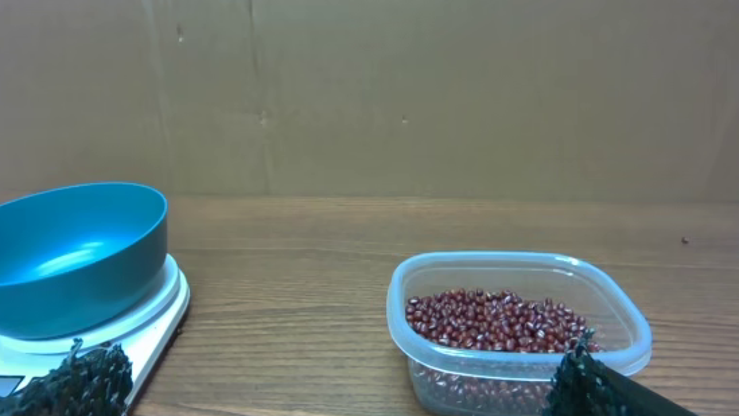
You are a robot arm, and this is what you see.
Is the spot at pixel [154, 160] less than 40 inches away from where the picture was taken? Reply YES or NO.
YES
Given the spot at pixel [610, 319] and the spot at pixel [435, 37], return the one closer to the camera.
the spot at pixel [610, 319]
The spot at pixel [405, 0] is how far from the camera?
20.8 inches
